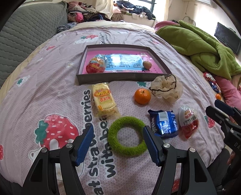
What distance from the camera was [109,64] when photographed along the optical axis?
11.93 inches

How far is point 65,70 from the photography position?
26.2 cm

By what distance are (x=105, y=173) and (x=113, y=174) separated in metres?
0.01

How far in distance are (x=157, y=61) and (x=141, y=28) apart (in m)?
0.96

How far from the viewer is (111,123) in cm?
17.2

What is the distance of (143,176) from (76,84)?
268 millimetres

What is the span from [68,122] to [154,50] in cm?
52.9

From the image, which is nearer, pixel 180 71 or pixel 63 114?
pixel 63 114

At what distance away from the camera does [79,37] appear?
1.535 ft

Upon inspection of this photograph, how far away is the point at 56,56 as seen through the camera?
31.8cm

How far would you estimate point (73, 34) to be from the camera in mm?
507

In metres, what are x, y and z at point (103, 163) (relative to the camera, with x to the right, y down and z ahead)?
(-0.028, 0.109, 0.138)

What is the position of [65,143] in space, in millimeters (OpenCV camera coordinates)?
(-101, 77, 143)

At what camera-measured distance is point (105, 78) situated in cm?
24.2

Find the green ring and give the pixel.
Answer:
(127, 136)

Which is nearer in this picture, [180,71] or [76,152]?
[76,152]

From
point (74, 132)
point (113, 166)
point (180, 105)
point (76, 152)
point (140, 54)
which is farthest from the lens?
point (140, 54)

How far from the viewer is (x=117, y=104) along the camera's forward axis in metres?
0.21
